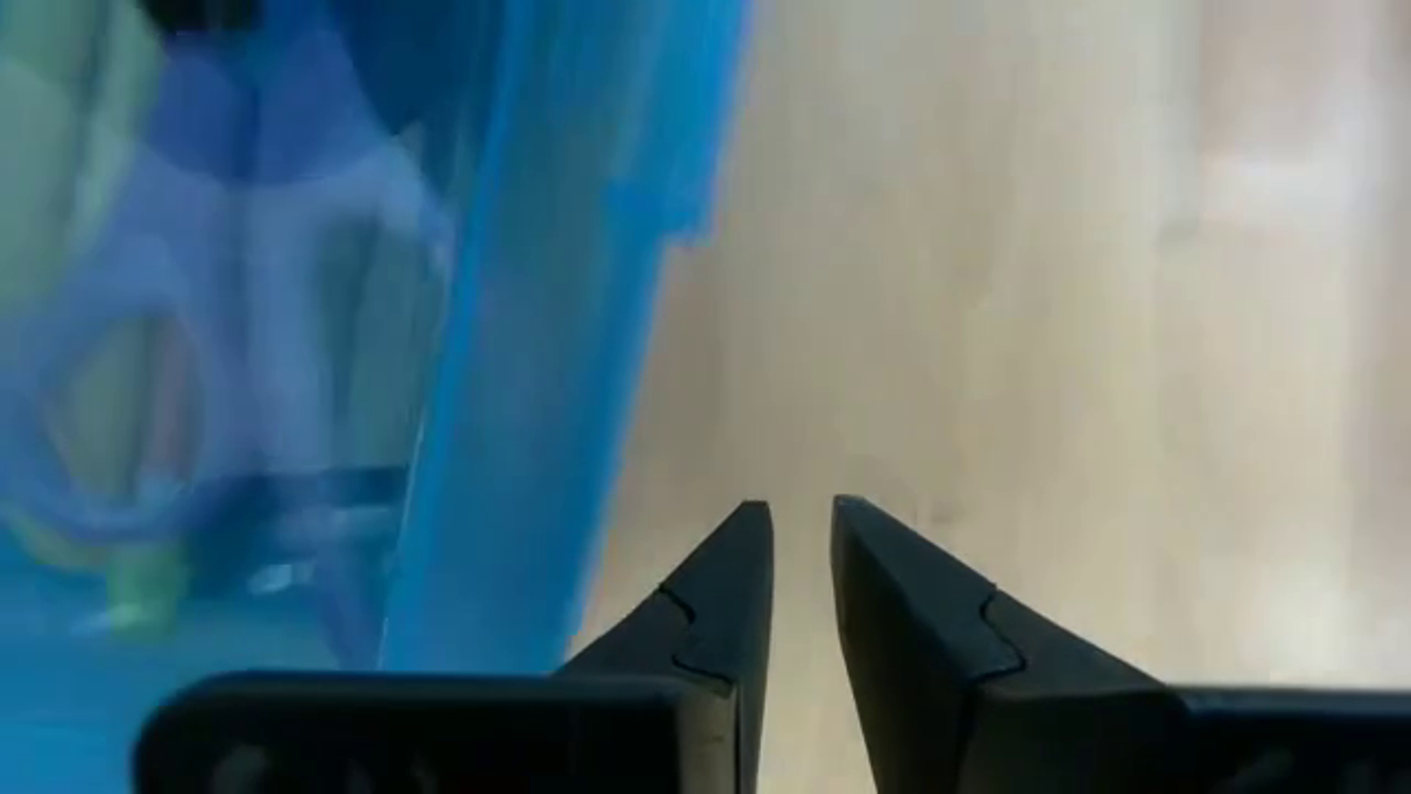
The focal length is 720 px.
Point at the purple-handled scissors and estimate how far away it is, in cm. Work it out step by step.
Pixel: (272, 162)
Edge pixels: (93, 544), (352, 67)
Apparent span = sqrt((352 - 93)^2 + (544 - 67)^2) = 543 px
Actual span: about 9.2 cm
Distance from the camera = focal length * actual span / apparent span = 720 * 9.2 / 543 = 12.2 cm
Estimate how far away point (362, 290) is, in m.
0.121
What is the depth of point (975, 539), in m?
0.141
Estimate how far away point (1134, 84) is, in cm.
13.4
